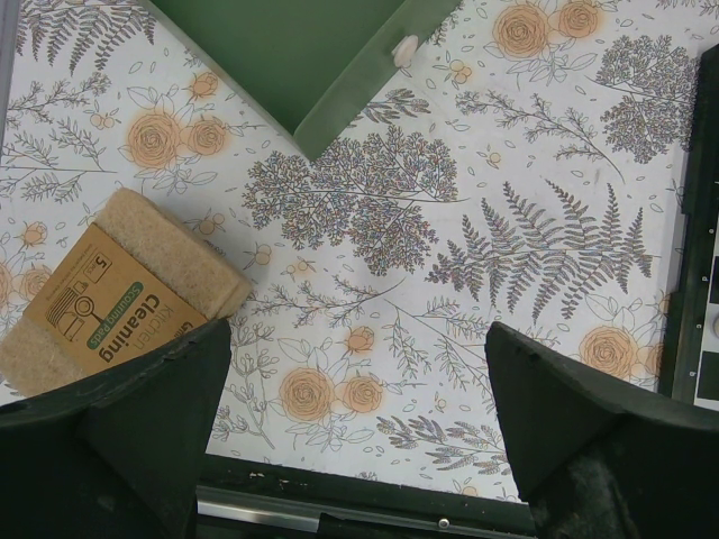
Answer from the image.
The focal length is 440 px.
Input: gap between jaw tips and the sponge at (x=36, y=365)? Answer in cm.
Output: 24.0
